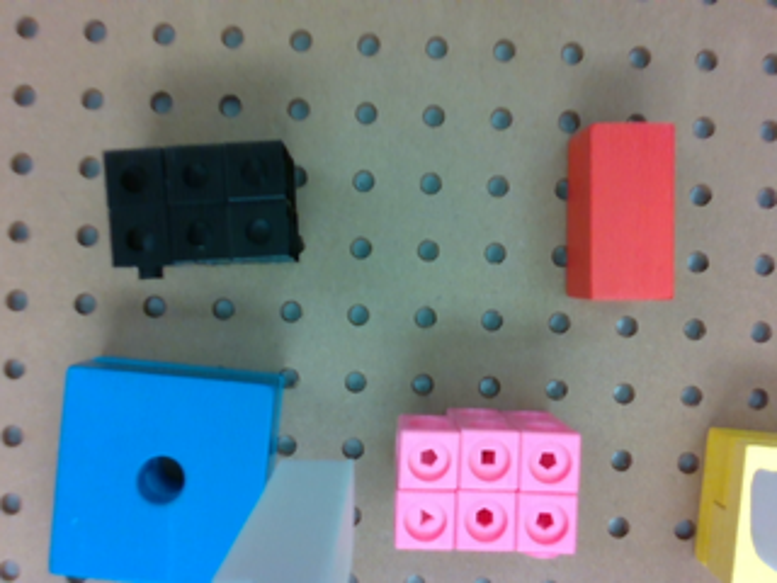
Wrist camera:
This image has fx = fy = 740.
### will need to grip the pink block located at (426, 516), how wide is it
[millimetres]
19

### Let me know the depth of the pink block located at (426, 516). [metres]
0.245

